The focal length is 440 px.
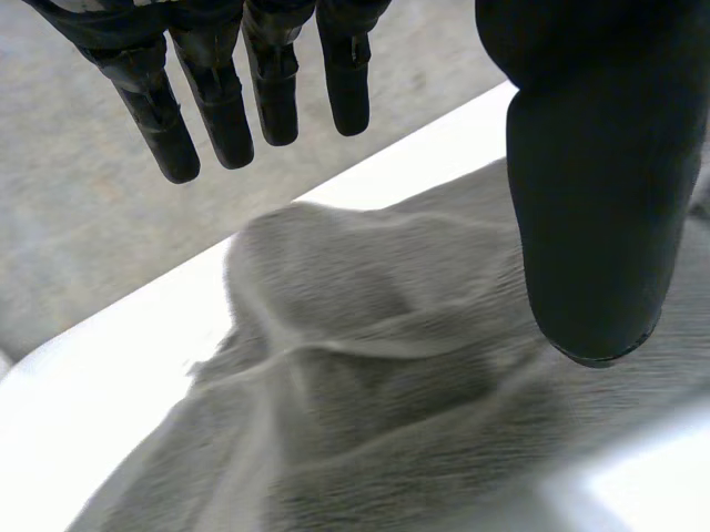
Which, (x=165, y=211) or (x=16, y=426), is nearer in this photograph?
(x=16, y=426)

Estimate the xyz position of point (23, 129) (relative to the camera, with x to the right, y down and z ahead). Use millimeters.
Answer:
(-447, -190, 581)

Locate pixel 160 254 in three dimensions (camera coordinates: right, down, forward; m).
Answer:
(-0.308, -0.024, 0.682)

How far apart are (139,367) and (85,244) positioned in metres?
0.287

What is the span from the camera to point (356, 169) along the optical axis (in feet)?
2.359

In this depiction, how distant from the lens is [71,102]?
0.589m

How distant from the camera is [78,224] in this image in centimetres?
63.4

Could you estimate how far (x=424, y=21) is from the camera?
0.713 m

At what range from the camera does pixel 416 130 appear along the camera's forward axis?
75.9 centimetres

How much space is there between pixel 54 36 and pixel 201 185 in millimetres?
258

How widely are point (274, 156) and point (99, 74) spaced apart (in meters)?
0.260

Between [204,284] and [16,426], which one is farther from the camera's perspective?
[204,284]

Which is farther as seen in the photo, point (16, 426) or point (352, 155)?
point (352, 155)

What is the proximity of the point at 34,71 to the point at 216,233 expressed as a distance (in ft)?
1.026

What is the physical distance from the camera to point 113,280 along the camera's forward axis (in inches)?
26.42

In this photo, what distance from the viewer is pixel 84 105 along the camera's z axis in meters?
0.595

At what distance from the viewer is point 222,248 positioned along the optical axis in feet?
2.204

